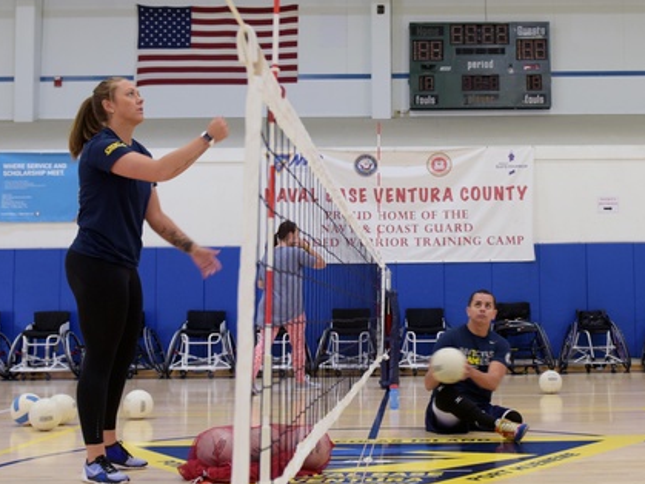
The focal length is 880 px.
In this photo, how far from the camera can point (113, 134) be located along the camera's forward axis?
4549 millimetres

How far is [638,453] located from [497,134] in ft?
30.0

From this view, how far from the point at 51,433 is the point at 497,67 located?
29.5 feet

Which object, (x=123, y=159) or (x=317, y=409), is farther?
(x=317, y=409)

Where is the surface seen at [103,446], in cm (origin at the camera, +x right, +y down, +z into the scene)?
(-112, 106, 487)

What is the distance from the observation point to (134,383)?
495 inches

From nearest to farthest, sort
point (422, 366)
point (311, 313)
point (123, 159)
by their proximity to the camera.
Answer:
point (123, 159) < point (311, 313) < point (422, 366)

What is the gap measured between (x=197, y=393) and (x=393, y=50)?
649cm

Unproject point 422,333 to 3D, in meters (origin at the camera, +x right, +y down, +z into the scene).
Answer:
(1.51, 1.35, 13.14)

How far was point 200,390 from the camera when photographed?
1118cm

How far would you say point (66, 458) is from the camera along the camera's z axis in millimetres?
5890

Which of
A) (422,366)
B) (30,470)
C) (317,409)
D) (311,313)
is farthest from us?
(422,366)

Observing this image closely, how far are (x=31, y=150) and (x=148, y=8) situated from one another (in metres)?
2.89

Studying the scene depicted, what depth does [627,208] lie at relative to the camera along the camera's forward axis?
44.1 feet

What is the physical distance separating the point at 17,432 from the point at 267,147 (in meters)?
5.15

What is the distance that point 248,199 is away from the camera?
104 inches

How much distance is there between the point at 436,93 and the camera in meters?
13.5

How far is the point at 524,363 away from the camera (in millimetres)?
12886

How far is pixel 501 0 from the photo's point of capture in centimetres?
1409

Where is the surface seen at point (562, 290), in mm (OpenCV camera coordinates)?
(3755, 756, 13483)

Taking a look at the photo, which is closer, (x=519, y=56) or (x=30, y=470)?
(x=30, y=470)

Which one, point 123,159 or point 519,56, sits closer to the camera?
point 123,159

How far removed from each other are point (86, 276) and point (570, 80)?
11049mm
